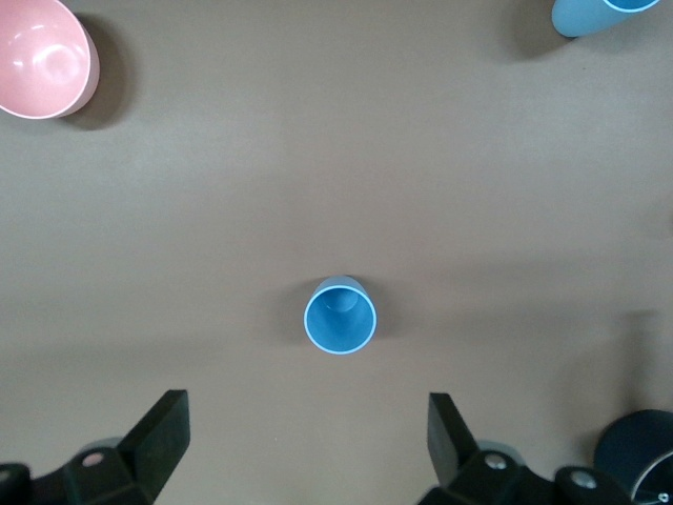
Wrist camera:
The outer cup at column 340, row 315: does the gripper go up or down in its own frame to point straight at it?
Down
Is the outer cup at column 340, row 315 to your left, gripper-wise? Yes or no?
No
